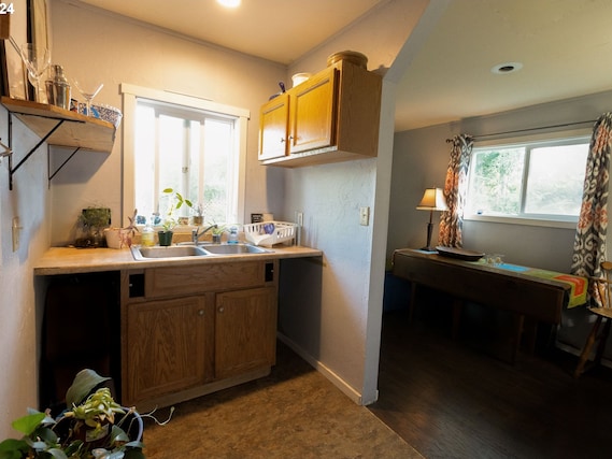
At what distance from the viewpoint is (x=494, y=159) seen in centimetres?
345

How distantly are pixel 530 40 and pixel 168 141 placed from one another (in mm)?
2528

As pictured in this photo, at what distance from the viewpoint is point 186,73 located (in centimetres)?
231

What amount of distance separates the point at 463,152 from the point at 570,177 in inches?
39.5

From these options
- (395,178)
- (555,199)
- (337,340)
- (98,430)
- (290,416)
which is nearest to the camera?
(98,430)

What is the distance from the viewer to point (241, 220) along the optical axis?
8.60ft

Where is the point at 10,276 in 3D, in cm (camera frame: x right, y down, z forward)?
(-98, 16, 105)

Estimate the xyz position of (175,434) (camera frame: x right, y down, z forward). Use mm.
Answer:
(-679, 1073, 1644)

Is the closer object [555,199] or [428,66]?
[428,66]

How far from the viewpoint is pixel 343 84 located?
1.64 m

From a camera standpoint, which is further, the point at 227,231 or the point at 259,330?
the point at 227,231

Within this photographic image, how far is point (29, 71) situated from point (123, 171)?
110 centimetres

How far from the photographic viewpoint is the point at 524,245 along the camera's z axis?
3103 mm

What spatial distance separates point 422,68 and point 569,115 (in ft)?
5.08

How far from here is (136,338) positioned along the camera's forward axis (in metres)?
1.71

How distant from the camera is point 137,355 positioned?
1714 mm

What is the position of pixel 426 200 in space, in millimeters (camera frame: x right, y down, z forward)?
(1381, -332, 3573)

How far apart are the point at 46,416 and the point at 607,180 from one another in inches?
143

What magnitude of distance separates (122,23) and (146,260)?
162cm

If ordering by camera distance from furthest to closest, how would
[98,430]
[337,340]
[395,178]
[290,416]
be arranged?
1. [395,178]
2. [337,340]
3. [290,416]
4. [98,430]

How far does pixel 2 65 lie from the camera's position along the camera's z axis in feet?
2.98

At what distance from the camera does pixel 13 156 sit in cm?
108
